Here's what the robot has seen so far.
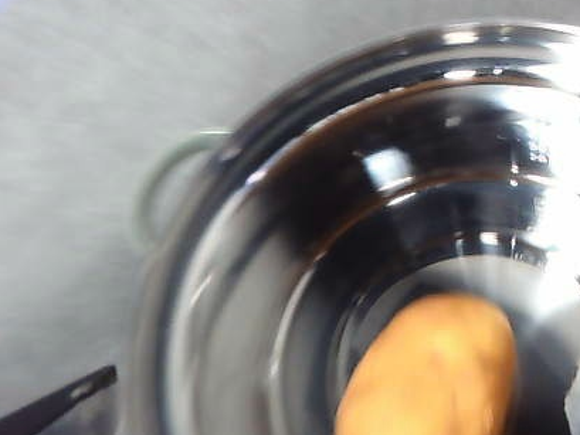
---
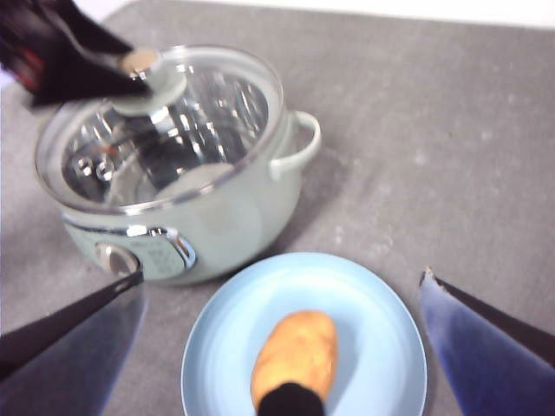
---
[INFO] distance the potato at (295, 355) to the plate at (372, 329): 9.3 cm
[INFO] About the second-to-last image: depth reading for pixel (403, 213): 30.6 cm
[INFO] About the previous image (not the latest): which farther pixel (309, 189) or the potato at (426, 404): Pixel (309, 189)
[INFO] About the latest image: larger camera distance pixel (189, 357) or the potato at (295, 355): Pixel (189, 357)
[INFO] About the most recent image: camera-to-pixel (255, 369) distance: 30.0 cm
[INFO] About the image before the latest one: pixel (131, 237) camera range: 44.6 cm
